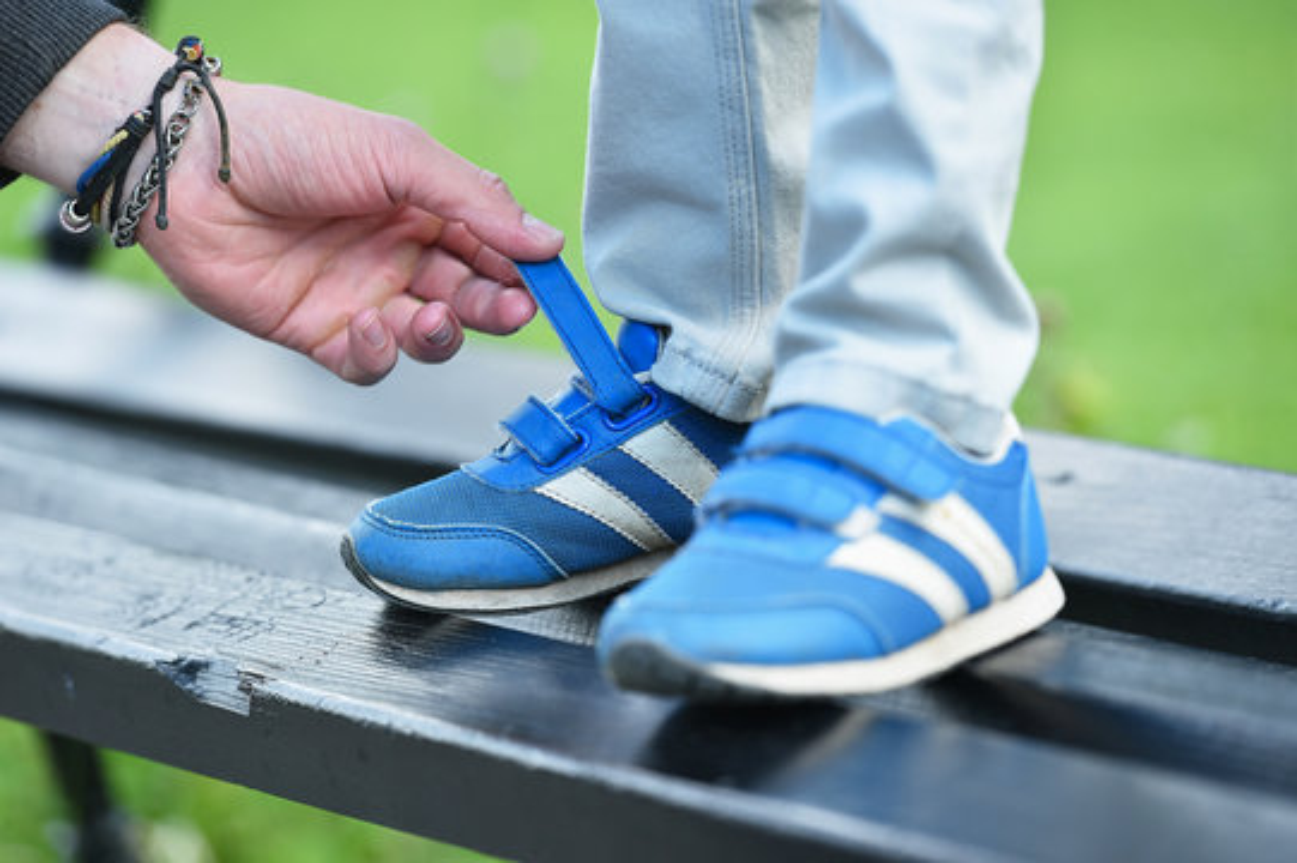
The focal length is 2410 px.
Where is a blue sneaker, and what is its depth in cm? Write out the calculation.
Pixel: (840, 566)
Edges: (600, 634), (1036, 509)
Size in pixels = √((1036 − 600)² + (634 − 509)²) = 454 px
Real size ≈ 13.8 cm
Depth = focal length × real size / size in pixels = 2410 × 13.8 / 454 = 73.3 cm
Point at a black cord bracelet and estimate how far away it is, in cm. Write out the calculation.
Pixel: (164, 87)
Edges: (164, 228), (197, 37)
Size in pixels = √((197 − 164)² + (228 − 37)²) = 194 px
Real size ≈ 7.4 cm
Depth = focal length × real size / size in pixels = 2410 × 7.4 / 194 = 91.9 cm
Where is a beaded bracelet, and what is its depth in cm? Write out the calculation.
Pixel: (161, 157)
Edges: (82, 231), (214, 58)
Size in pixels = √((214 − 82)² + (231 − 58)²) = 218 px
Real size ≈ 8.3 cm
Depth = focal length × real size / size in pixels = 2410 × 8.3 / 218 = 91.8 cm
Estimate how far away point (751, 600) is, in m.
0.72
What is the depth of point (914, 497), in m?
0.74
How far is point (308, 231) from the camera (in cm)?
97.3
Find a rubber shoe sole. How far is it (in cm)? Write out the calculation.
Pixel: (837, 674)
Edges: (617, 684), (1053, 617)
Size in pixels = √((1053 − 617)² + (684 − 617)²) = 441 px
Real size ≈ 13.3 cm
Depth = focal length × real size / size in pixels = 2410 × 13.3 / 441 = 72.7 cm
